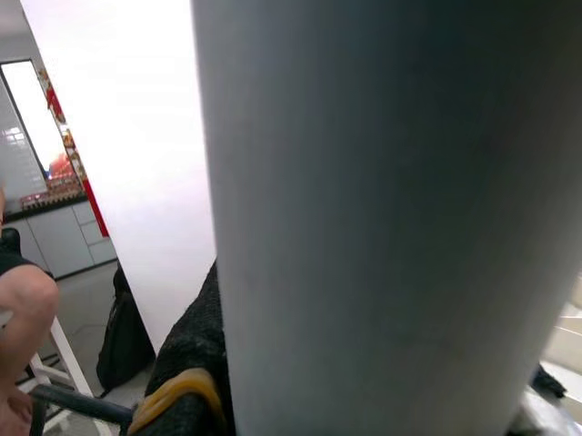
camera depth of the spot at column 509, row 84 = 2.3 inches.
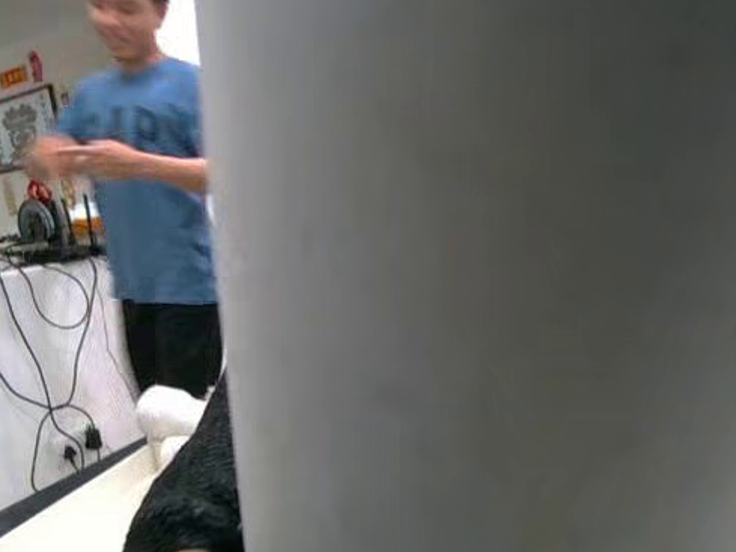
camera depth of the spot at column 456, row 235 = 2.0 inches.
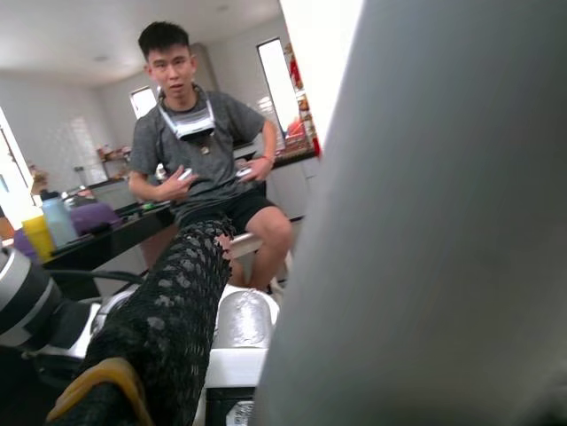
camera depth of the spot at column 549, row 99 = 1.5 inches.
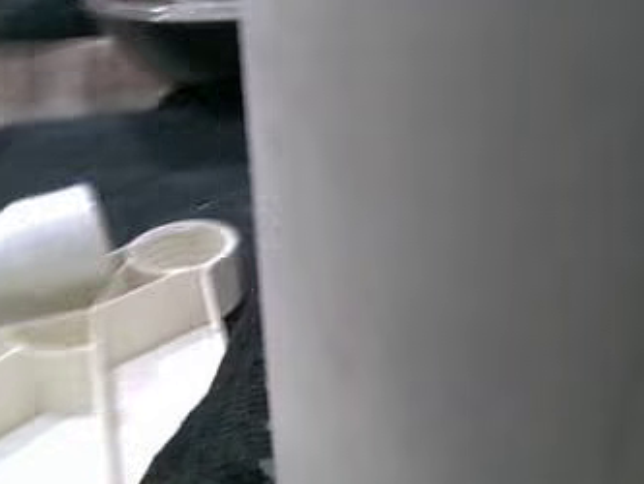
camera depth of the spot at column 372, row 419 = 2.6 inches.
